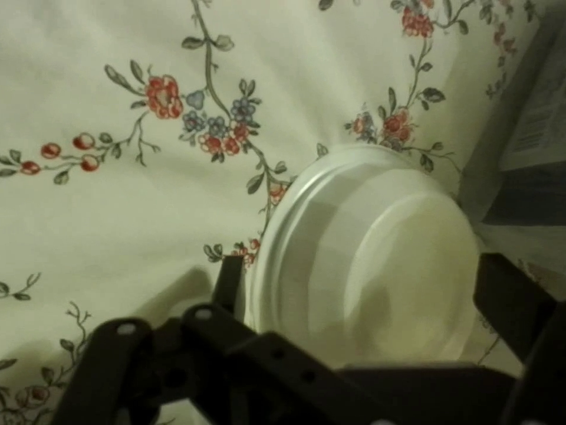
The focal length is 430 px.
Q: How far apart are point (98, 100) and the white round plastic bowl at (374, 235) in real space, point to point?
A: 108 mm
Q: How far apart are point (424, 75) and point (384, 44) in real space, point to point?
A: 30 mm
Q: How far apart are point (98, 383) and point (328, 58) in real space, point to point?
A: 157 mm
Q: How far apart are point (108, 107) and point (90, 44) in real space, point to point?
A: 21 mm
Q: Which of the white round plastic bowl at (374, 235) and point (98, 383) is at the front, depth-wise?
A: Point (98, 383)
